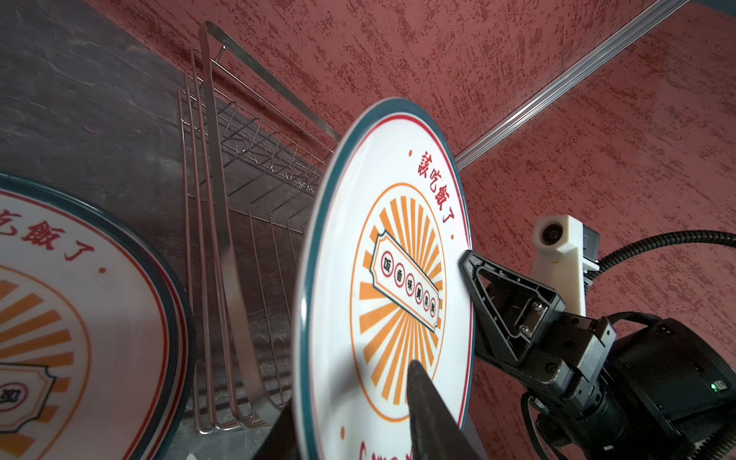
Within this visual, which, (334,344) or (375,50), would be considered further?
(375,50)

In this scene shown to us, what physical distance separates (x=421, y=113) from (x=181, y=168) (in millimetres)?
296

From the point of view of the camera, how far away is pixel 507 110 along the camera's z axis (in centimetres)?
76.2

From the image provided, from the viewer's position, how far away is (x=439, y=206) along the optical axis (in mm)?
173

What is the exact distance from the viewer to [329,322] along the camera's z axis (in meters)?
0.076

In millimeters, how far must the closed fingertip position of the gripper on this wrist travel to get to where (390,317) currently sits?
29

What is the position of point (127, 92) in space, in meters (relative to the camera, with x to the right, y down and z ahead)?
(-0.275, -0.147, 0.299)

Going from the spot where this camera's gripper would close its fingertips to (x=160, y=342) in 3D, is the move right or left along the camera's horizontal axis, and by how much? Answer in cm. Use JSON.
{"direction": "left", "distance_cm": 13.4}

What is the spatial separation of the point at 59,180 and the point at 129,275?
107 millimetres

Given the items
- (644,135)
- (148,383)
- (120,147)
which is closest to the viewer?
(148,383)

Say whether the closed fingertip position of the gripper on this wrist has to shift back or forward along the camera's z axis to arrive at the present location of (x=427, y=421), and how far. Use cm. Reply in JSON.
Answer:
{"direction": "back", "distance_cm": 2.7}

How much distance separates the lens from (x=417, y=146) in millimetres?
141

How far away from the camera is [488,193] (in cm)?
78.6

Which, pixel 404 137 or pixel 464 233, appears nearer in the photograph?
pixel 404 137

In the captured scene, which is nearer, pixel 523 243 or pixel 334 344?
pixel 334 344

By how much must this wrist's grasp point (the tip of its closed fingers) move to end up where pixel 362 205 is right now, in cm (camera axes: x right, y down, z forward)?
(0.0, -5.9, 0.2)

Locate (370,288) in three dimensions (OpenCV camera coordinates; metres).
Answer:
(0.002, 0.022, 0.104)

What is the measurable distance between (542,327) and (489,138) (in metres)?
0.741

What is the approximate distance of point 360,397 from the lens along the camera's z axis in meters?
0.091

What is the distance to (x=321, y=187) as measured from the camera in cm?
7.3

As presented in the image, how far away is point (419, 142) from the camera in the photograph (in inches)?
5.62

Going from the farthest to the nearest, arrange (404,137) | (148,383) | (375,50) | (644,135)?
(644,135), (375,50), (148,383), (404,137)

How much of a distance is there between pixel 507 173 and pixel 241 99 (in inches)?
28.42

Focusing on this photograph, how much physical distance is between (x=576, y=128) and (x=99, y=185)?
37.93 inches

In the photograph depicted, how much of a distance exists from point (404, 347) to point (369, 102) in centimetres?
55.7

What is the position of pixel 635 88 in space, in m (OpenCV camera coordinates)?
(0.686, -0.331, 0.653)

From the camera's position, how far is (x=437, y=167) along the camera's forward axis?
166mm
